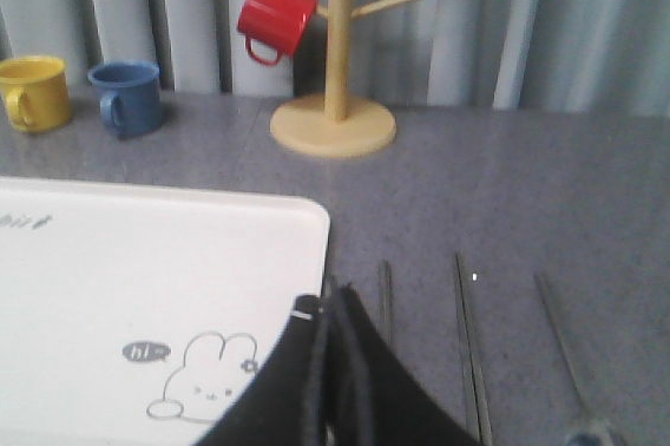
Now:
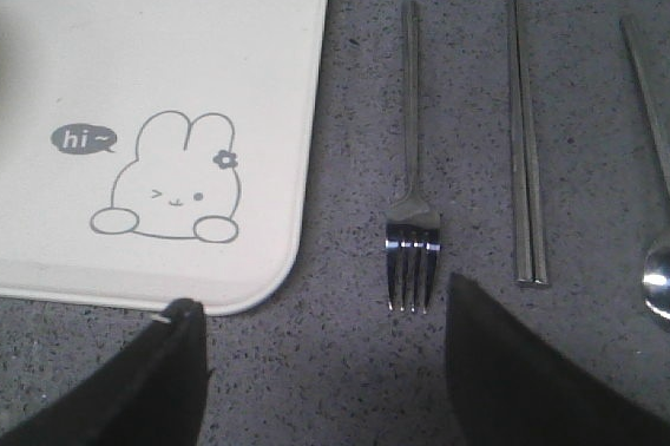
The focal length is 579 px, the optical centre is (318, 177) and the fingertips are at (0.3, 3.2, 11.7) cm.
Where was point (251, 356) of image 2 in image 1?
out of view
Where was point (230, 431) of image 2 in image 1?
out of view
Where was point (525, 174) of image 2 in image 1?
[473, 378]
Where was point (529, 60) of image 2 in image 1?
[470, 301]
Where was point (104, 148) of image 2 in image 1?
[160, 358]
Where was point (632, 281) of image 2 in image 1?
out of view
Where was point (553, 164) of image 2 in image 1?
[493, 372]
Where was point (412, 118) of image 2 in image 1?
[387, 338]
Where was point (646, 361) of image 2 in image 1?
out of view
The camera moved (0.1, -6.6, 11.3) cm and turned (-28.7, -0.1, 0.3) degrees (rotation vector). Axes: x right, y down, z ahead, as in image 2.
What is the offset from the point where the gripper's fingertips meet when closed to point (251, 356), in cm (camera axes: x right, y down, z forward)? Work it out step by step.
In image 1: out of view, so can't triangulate
Depth ~ 24.0 cm
Right of the camera = (x - centre x) * depth / focal length = (251 - 318) * 24.0 / 579 = -2.8 cm
Down from the camera = (y - centre y) * depth / focal length = (356 - 177) * 24.0 / 579 = 7.4 cm
Offset = (right, down, depth) - fingertips = (-2.8, 7.4, 24.0) - (0.3, 3.2, 11.7) = (-3.1, 4.2, 12.3) cm
Between the fingers? no
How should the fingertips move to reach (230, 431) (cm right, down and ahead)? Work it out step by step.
In image 1: out of view, so can't triangulate
Depth ~ 22.7 cm
Right of the camera ~ -3.4 cm
Down from the camera ~ 9.8 cm
Offset = (right, down, depth) - fingertips = (-3.4, 9.8, 22.7) - (0.3, 3.2, 11.7) = (-3.7, 6.6, 11.0) cm
Between the fingers? no
